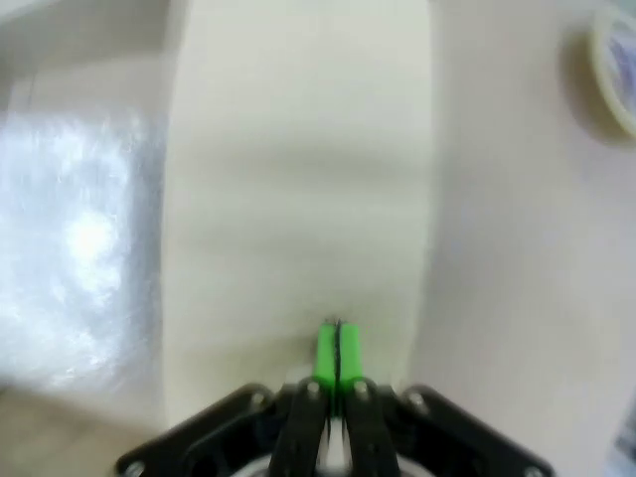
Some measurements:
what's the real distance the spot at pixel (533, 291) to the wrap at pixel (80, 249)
37.5 centimetres
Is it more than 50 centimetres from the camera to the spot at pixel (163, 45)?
no
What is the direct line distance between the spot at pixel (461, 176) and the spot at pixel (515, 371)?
17.8 centimetres
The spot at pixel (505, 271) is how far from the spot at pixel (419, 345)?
9.1 centimetres
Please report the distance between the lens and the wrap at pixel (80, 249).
24.7 centimetres
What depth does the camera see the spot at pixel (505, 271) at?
26.1 centimetres
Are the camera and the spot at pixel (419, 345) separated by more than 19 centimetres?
yes
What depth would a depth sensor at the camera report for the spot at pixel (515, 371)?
27.3 centimetres
